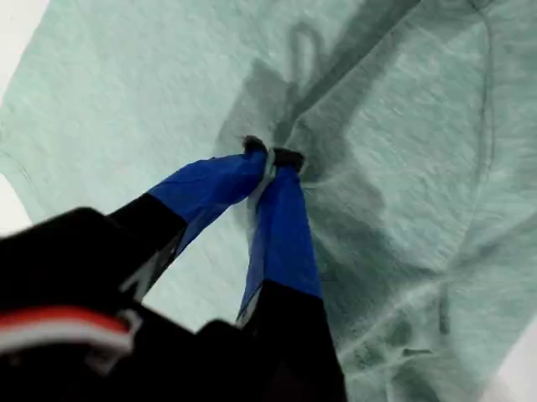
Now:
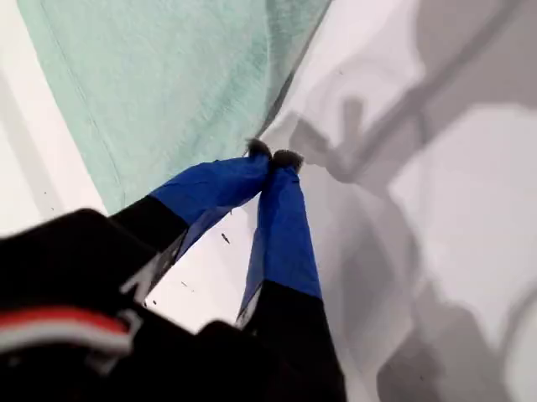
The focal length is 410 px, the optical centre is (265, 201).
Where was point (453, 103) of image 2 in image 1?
out of view
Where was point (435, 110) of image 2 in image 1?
out of view
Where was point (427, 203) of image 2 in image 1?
out of view
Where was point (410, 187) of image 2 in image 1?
out of view
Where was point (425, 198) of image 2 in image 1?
out of view
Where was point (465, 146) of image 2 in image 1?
out of view
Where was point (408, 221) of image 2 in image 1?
out of view
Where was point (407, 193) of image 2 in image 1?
out of view
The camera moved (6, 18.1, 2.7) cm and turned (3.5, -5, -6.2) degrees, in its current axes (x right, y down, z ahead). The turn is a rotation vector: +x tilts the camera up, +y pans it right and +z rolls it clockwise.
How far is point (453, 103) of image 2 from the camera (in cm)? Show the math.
In image 1: out of view, so can't triangulate
Estimated depth ≈ 14.0 cm
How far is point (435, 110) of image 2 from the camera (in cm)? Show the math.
In image 1: out of view, so can't triangulate
Estimated depth ≈ 14.4 cm
